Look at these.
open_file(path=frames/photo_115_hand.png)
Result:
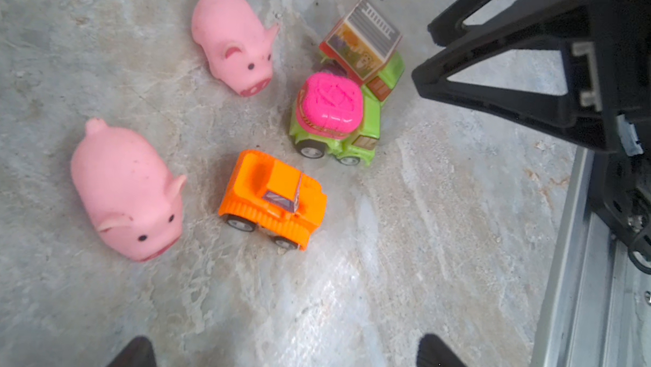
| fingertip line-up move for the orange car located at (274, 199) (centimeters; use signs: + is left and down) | +0.3, -0.7 |
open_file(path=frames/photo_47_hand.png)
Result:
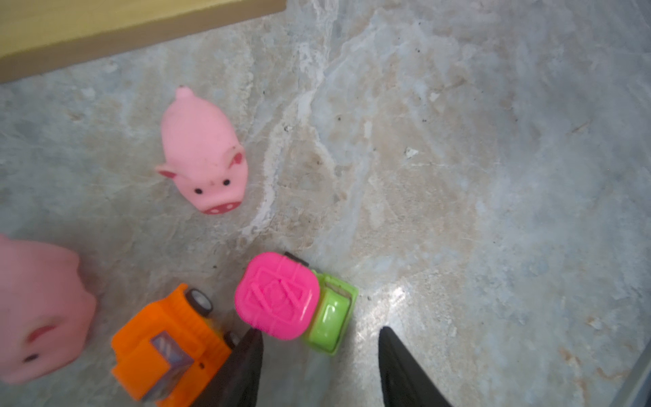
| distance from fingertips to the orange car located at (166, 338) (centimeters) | 5.5 |
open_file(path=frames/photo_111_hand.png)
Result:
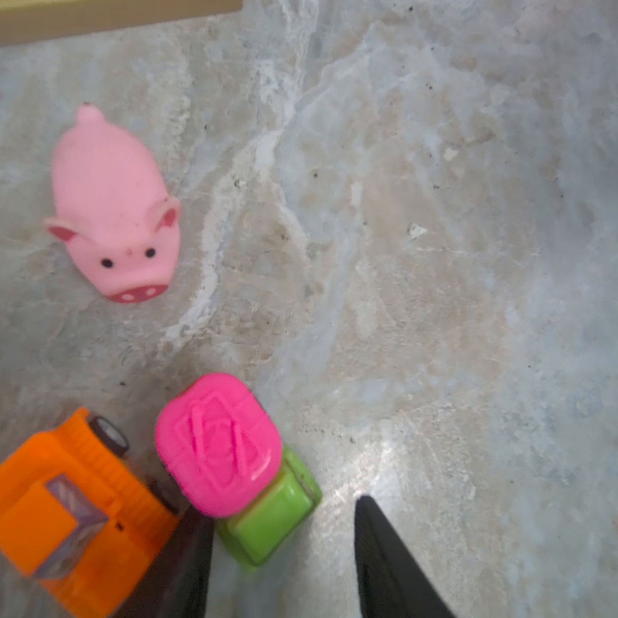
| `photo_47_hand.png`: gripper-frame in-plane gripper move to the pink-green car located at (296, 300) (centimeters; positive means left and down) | +0.8, -2.5 |
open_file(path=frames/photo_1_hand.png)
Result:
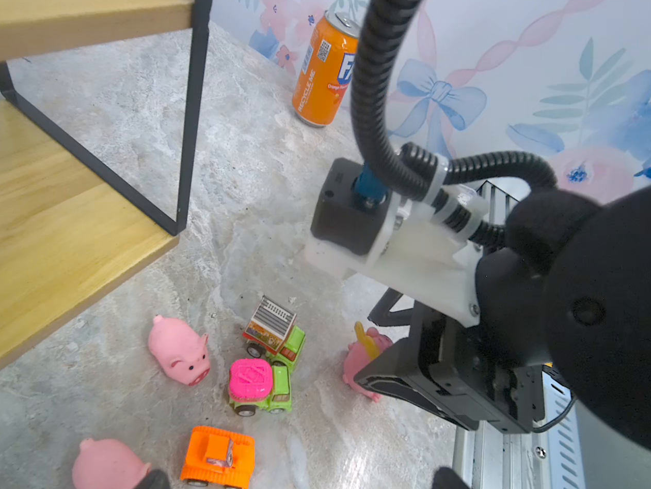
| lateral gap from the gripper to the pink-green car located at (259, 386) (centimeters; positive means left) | +2.6 |
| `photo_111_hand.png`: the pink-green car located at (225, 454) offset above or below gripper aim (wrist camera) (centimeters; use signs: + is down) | -2.6 |
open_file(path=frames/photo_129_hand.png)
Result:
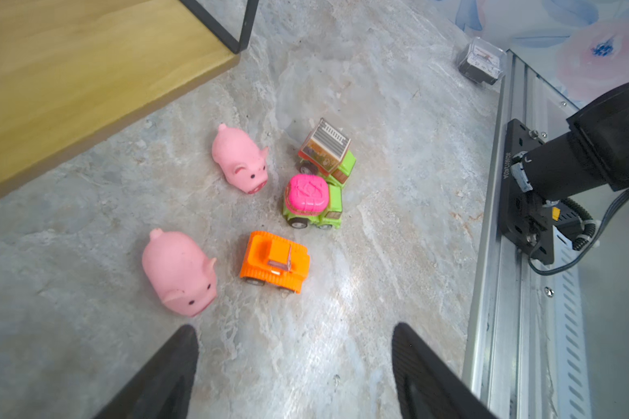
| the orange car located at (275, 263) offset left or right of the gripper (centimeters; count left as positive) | +1.0 |
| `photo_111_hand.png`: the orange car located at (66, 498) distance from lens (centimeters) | 7.3 |
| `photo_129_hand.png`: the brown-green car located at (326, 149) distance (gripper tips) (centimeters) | 13.5 |
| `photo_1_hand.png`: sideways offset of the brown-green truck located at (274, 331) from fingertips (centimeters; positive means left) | +1.7 |
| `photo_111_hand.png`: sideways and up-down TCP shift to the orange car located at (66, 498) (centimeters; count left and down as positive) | +4.5, -2.3 |
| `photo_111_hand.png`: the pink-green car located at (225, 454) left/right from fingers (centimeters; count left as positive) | +1.3 |
